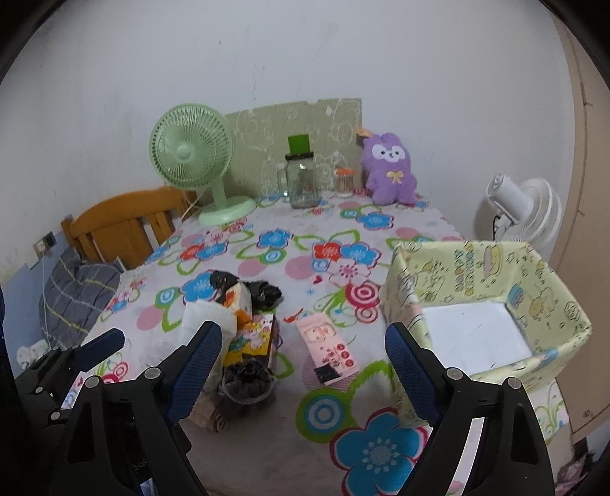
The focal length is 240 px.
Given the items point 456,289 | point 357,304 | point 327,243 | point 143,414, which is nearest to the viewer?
point 143,414

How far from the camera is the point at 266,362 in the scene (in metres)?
0.214

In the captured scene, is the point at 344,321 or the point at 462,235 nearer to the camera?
the point at 344,321

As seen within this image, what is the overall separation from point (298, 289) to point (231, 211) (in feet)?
1.142

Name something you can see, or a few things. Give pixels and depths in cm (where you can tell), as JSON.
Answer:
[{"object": "box", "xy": [492, 305], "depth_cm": 23.0}, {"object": "yellow packet", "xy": [254, 340], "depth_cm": 23.7}, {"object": "white fan", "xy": [522, 210]}, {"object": "pink packet", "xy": [328, 353], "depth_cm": 23.0}, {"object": "grey pouch", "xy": [246, 382], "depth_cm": 16.5}]

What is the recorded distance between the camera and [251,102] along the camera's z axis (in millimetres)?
554

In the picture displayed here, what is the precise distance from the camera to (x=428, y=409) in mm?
61

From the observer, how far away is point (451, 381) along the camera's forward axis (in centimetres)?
6.2

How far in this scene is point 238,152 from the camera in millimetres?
642

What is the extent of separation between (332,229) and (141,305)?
1.298ft

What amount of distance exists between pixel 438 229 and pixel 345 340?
33.2 cm

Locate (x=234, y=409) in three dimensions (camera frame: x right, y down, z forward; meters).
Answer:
(-0.058, 0.124, 0.163)

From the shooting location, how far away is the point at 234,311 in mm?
239

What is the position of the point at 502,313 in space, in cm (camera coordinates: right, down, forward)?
(25.9, 6.7, 21.7)

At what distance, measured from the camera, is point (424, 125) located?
21.61 inches

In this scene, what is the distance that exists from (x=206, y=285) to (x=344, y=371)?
262 mm

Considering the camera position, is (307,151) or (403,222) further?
(307,151)

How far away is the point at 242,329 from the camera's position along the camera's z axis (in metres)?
0.248
